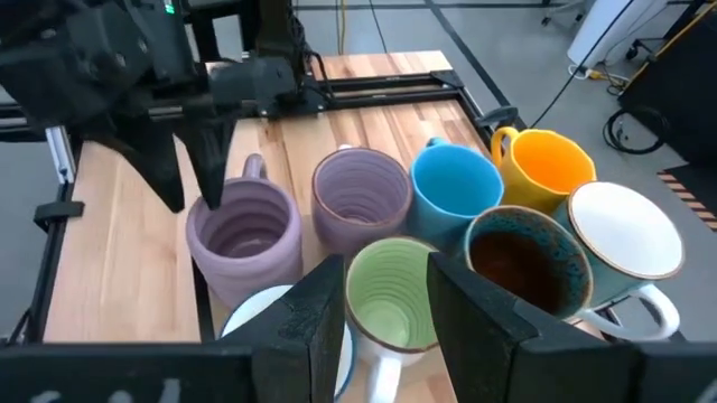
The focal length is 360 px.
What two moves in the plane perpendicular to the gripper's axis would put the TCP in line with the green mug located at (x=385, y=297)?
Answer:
Right by 0.6in, then down by 5.0in
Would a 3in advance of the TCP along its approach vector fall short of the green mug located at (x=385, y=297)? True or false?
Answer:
True
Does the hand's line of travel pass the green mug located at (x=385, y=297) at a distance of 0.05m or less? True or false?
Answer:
False
